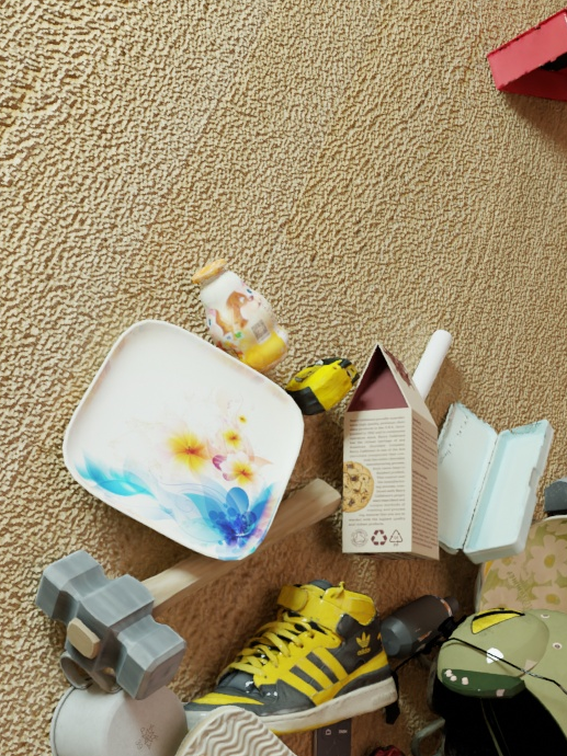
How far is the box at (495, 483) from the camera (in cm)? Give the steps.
Opposite edges: (474, 413), (474, 562)
Actual size parallel to the image plane: about 16.3 cm
Size in the image = 562 - 413 = 149 px
Focal length: about 1010 px
Distance from the camera = focal length * actual size / size in the image = 1010 * 16.3 / 149 = 110.5 cm
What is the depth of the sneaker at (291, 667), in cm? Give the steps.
Opposite edges: (188, 703), (394, 703)
Actual size parallel to the image plane: about 17.9 cm
Size in the image = 394 - 188 = 206 px
Distance from the camera = focal length * actual size / size in the image = 1010 * 17.9 / 206 = 87.8 cm
